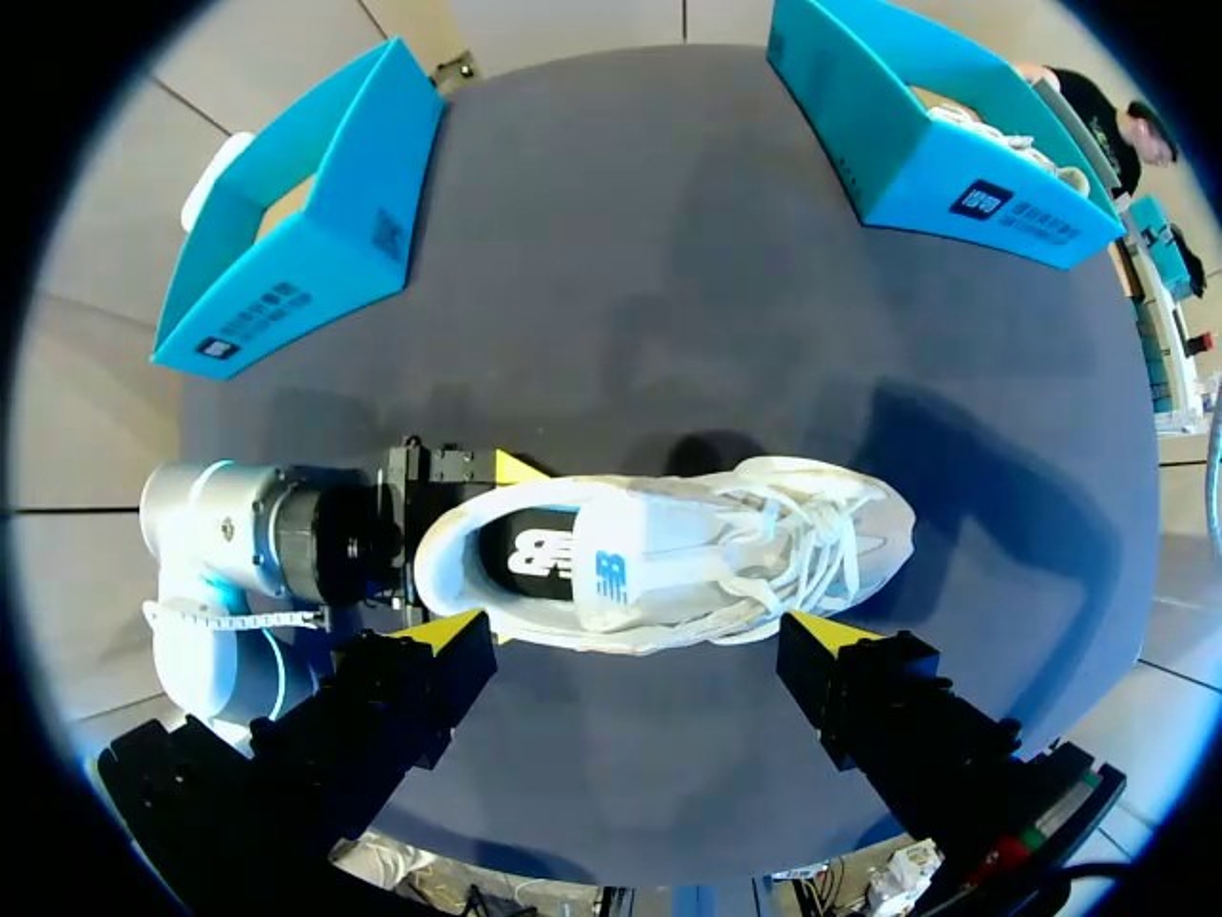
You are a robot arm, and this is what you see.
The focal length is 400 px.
Width-wise, the shoe located at x=604, y=564 comes in at 7.9 cm.
The range from the camera to the dark insole is 23.1 cm.
A string stretched from the dark insole located at x=524, y=545 to the shoe located at x=604, y=564 would measure 7.6 cm.
